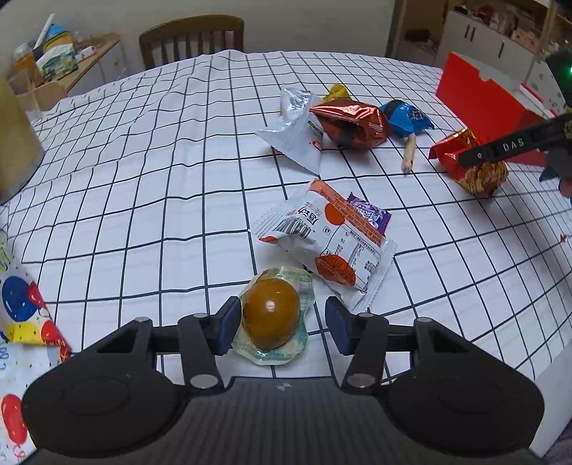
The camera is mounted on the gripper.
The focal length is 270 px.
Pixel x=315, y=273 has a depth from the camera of 7.5 inches.
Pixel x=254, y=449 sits 1.5 inches from the camera.
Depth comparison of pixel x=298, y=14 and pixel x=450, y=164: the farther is pixel x=298, y=14.
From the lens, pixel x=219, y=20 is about 29.6 inches away.
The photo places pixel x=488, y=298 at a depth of 7.4 inches.
